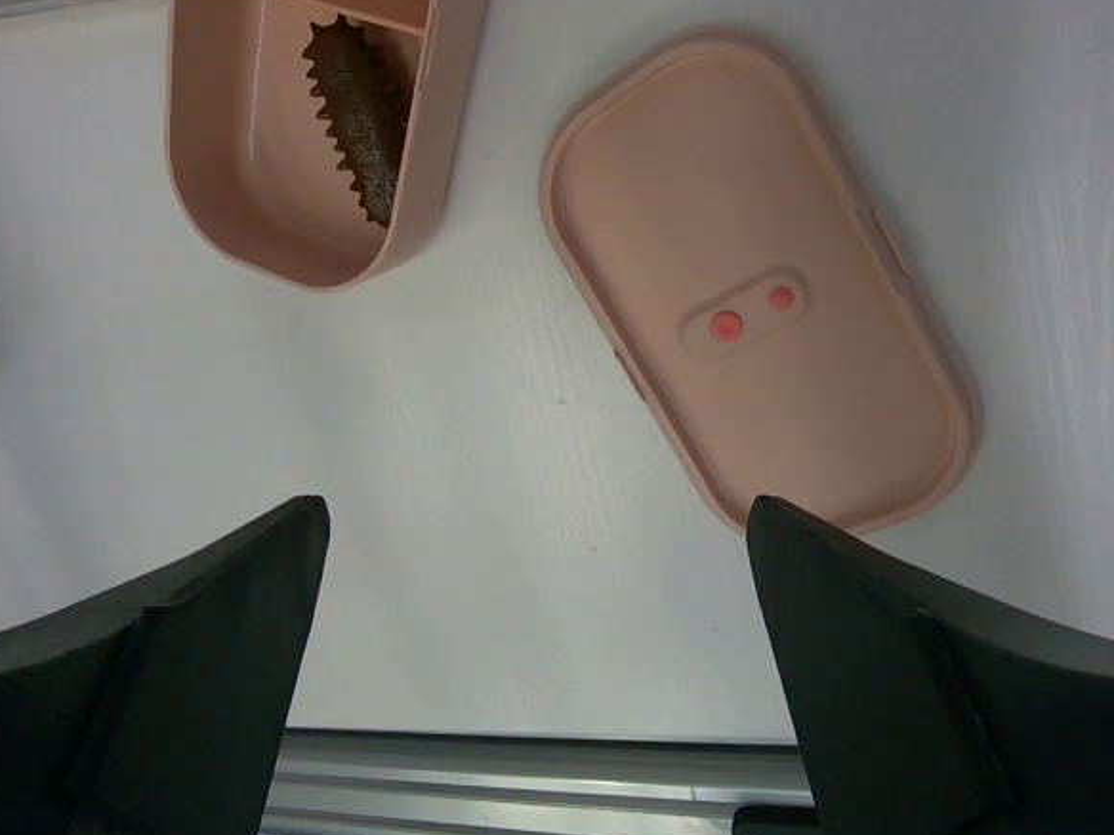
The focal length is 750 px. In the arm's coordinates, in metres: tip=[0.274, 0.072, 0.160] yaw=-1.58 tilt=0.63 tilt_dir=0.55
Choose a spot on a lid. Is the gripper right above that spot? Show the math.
Lid: pixel (712, 224)
Going straight down, the gripper lands at: (681, 340)
Error right in the picture ≈ 0.009 m
Error up in the picture ≈ 0.042 m
Picture right, in the arm's axes = (cos(yaw), sin(yaw)) = (cos(-1.58), sin(-1.58)) = (-0.009, -1.000)
Picture up, in the arm's axes = (-sin(yaw), cos(yaw)) = (1.000, -0.009)
Move = error right * picture right + error up * picture up = 0.009 * (-0.009, -1.000) + 0.042 * (1.000, -0.009) = (0.042, -0.009) m
Goal = tip + move = (0.274, 0.072) + (0.042, -0.009) = (0.316, 0.063) m
Distance to move = sqrt(0.042^2 + (-0.009)^2) = 0.043 m
Lined up (within 0.02 m)? 0.043 >= 0.02, so no
